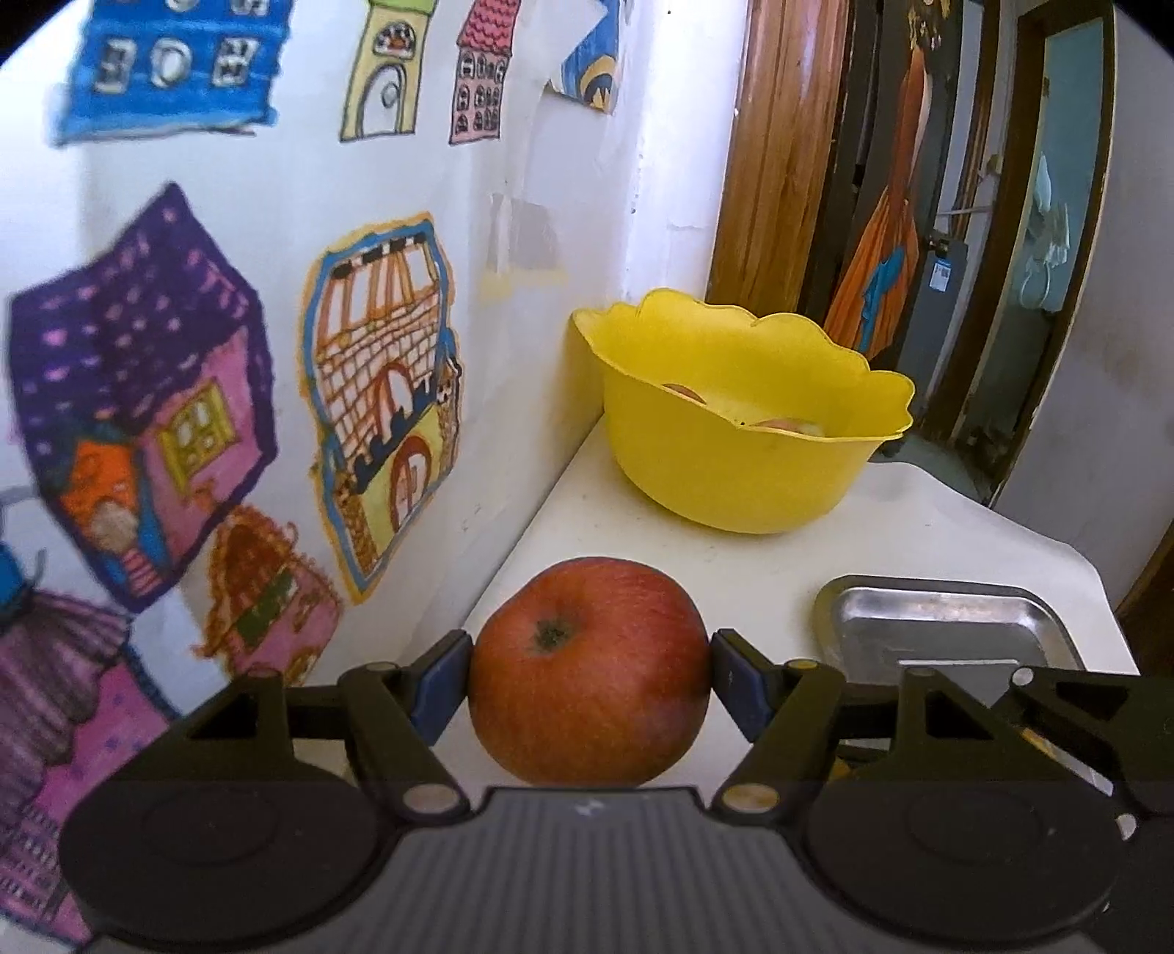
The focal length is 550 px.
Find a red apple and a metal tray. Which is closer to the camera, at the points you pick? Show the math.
Red apple: at (588, 674), depth ≈ 11.3 cm
Metal tray: at (878, 627), depth ≈ 27.5 cm
Compare the depths: 11.3 < 27.5
Answer: red apple
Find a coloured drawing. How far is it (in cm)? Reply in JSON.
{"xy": [140, 365], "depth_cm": 6.8}
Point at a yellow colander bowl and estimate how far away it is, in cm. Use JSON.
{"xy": [748, 395], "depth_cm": 41.5}
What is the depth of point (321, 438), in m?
0.12
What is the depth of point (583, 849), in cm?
5.2
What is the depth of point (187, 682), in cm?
8.8
